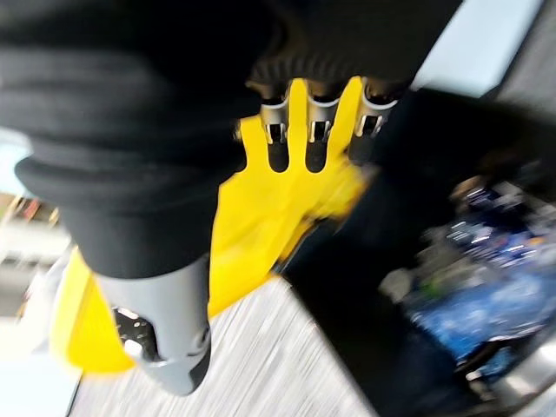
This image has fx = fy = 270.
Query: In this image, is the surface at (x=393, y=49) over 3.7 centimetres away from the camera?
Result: Yes.
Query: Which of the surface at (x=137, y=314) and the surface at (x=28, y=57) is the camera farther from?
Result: The surface at (x=137, y=314).
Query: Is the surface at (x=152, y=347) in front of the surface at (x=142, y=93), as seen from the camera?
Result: No.
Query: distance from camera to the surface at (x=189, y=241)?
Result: Roughly 6.9 centimetres.
